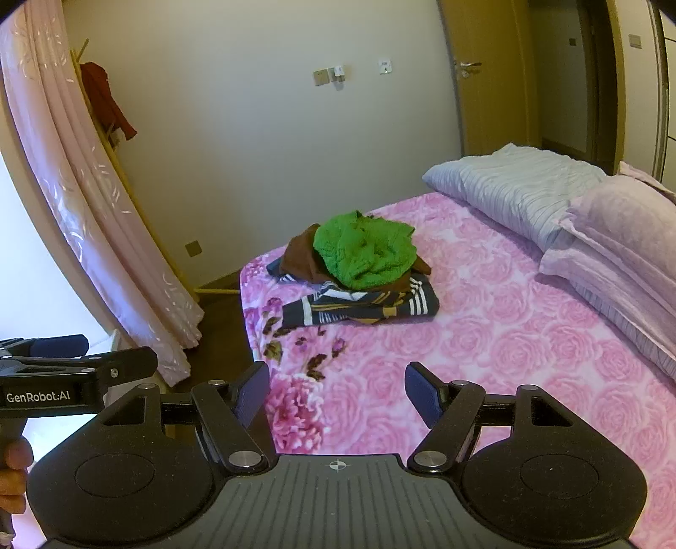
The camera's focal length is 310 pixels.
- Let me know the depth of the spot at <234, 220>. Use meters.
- Its depth is about 1.77m.
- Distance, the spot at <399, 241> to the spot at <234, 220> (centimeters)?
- Just about 126cm.
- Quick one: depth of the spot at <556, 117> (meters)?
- 2.25m, roughly.
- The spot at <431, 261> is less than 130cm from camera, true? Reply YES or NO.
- YES
